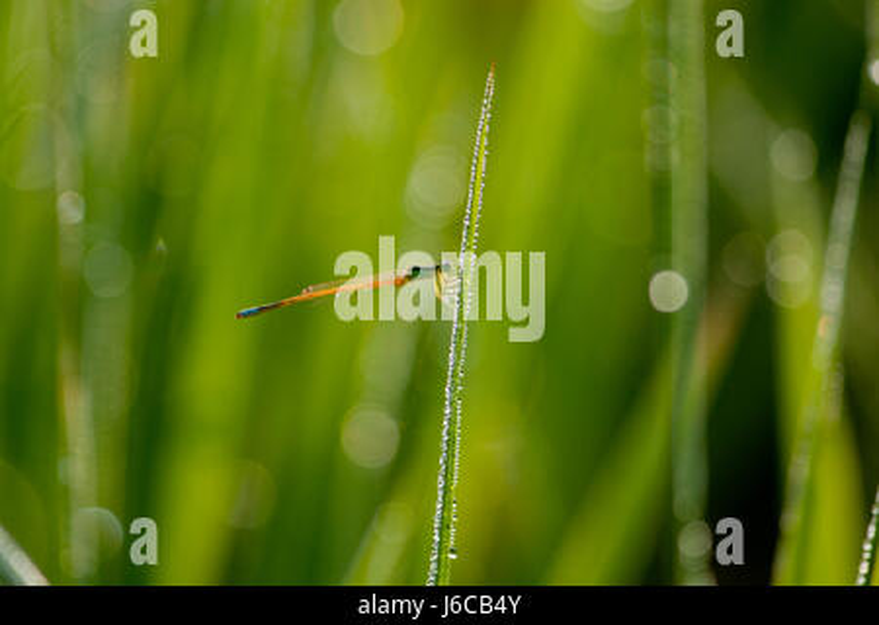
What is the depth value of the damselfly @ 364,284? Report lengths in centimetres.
18.7 cm.
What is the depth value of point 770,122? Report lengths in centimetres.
21.6 cm.
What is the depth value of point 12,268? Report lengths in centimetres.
19.2 cm.
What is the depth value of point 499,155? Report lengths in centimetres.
19.8 cm.
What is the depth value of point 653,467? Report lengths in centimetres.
18.0 cm.
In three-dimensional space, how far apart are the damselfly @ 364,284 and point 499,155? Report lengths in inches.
1.1 in.
